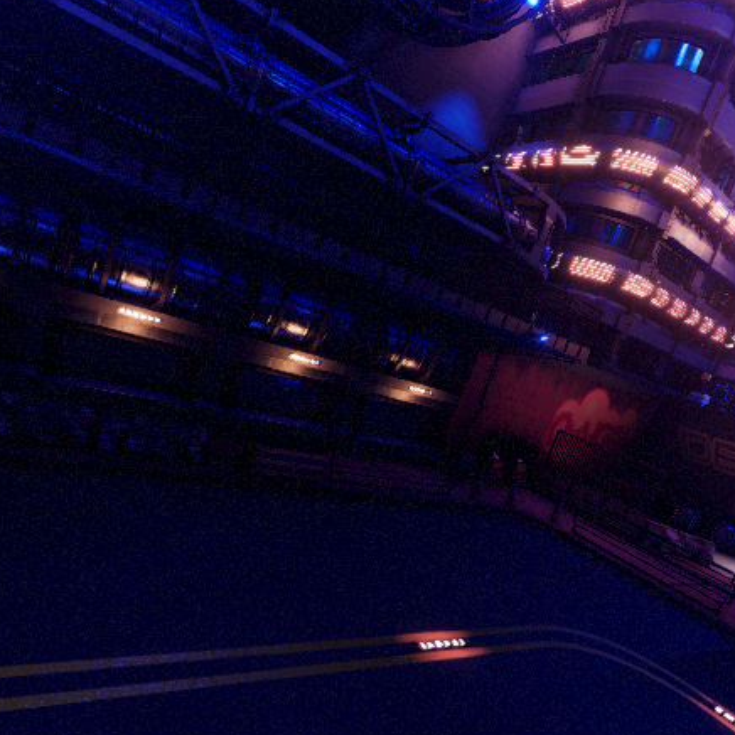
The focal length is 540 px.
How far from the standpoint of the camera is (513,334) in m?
16.1

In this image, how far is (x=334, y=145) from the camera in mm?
15175

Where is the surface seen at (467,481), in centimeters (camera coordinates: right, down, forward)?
(396, 462, 2116)

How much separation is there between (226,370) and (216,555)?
27.6 ft

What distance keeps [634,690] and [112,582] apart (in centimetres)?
905

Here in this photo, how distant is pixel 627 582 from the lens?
15328 millimetres

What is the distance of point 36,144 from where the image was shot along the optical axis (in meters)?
9.06

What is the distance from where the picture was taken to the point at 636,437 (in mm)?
28940

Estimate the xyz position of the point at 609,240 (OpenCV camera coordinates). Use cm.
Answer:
(1110, -565, 2622)

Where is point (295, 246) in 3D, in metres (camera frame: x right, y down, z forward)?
(-1.53, -2.45, 11.74)

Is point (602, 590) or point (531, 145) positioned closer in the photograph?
point (602, 590)

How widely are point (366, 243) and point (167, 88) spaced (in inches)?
272

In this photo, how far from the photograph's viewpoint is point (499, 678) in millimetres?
8104

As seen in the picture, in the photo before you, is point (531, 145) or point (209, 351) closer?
point (209, 351)

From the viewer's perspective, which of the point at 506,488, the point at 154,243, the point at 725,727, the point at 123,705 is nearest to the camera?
the point at 123,705

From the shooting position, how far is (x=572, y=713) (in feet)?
25.5

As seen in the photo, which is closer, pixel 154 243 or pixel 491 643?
pixel 491 643

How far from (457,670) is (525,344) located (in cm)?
1298

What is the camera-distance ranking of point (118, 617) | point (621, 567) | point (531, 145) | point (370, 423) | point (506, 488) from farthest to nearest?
point (531, 145)
point (506, 488)
point (370, 423)
point (621, 567)
point (118, 617)

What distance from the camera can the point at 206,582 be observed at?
8172mm

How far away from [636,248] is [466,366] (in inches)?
422

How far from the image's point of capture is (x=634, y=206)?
25419 millimetres

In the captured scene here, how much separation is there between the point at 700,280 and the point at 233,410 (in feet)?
83.9
